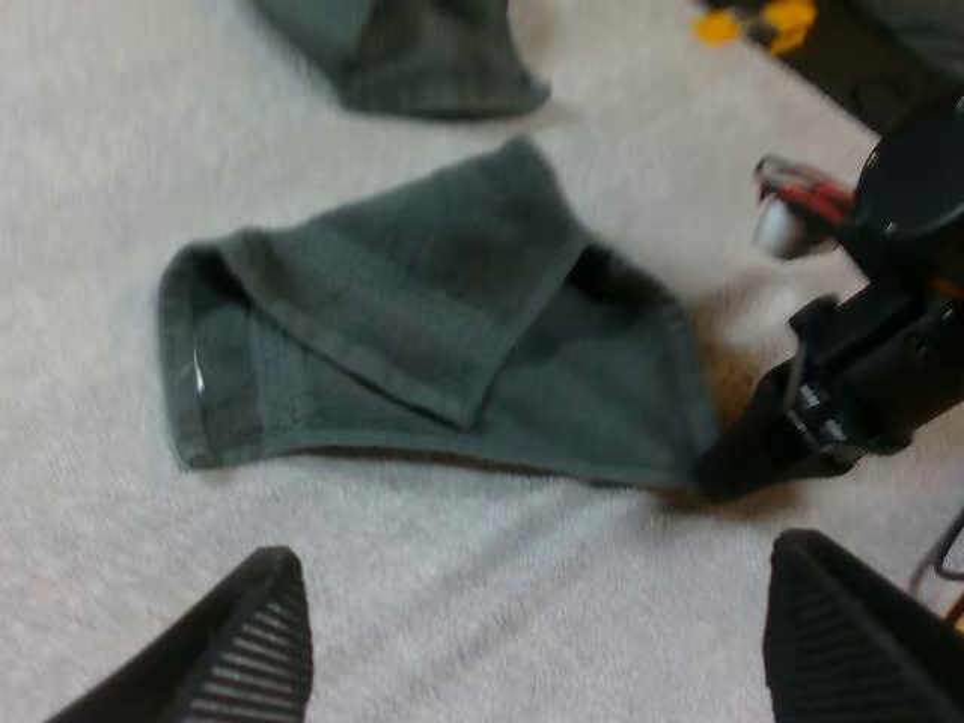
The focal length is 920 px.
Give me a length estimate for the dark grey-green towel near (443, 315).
Around 28 cm long.
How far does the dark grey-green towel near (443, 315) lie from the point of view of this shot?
About 47 cm from the camera.
